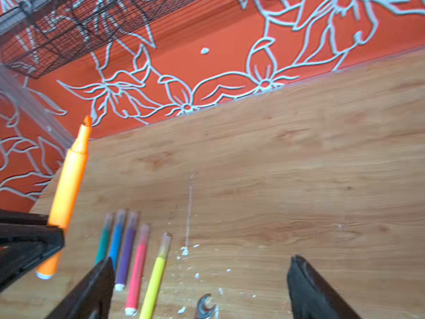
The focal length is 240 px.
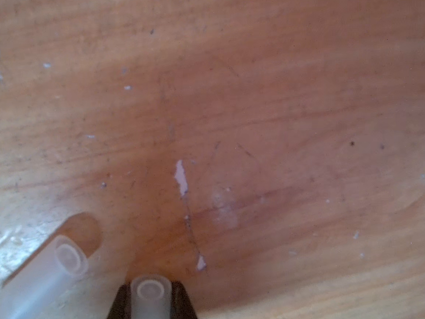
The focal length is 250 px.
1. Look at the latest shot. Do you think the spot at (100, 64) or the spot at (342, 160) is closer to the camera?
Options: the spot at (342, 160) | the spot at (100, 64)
the spot at (100, 64)
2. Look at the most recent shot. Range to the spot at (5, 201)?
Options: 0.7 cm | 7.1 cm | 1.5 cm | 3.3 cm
7.1 cm
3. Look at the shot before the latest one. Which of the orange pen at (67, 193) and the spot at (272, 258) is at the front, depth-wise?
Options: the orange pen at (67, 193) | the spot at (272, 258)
the orange pen at (67, 193)
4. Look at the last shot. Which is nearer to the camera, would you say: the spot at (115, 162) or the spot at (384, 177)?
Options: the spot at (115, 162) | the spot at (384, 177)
the spot at (115, 162)
